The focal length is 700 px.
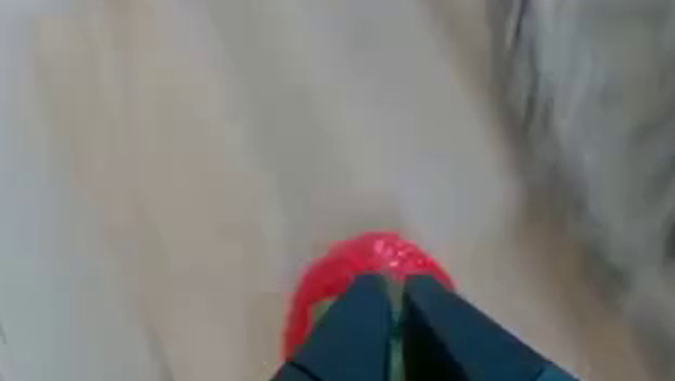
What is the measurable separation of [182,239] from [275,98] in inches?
2.17

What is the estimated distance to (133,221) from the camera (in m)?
0.22

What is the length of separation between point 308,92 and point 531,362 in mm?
170

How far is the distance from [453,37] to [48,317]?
0.521 feet

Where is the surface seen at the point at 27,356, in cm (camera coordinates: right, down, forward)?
(-9.1, 4.9, 20.6)

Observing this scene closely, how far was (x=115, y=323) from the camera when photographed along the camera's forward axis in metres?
0.21

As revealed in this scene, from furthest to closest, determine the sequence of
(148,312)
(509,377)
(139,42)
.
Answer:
(139,42) > (148,312) > (509,377)

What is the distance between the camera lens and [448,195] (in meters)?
0.23

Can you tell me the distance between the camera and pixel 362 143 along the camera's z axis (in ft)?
0.76

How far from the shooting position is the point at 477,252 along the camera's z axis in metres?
0.22

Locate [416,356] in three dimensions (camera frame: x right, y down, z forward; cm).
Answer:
(1.0, 2.2, 9.2)

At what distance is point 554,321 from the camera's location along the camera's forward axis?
0.723ft

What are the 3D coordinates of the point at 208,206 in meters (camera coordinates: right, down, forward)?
(-0.040, 0.005, 0.222)

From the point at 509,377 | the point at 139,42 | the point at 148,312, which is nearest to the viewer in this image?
the point at 509,377

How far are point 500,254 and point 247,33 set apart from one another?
4.38 inches

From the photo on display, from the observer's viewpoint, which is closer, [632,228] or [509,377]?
[509,377]

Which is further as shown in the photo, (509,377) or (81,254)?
(81,254)

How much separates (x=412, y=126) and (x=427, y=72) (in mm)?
20

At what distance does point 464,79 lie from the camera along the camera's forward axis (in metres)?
0.24

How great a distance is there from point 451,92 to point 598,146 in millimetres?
51

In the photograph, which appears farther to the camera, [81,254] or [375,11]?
[375,11]

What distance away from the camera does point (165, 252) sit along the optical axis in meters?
0.22

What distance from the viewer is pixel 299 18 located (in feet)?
0.79
